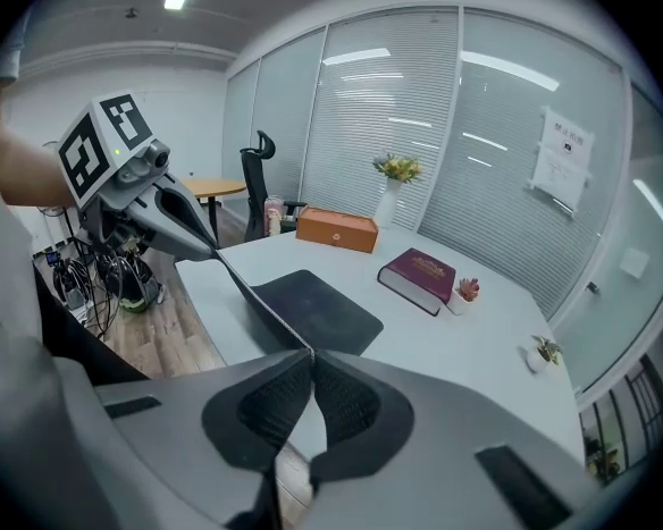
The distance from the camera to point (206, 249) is 6 inches.
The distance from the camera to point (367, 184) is 46 inches.
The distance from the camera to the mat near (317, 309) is 11 inches.
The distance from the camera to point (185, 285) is 10 inches.
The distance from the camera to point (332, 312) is 11 inches.
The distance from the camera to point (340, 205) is 54 inches.
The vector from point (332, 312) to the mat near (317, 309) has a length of 1 inch.
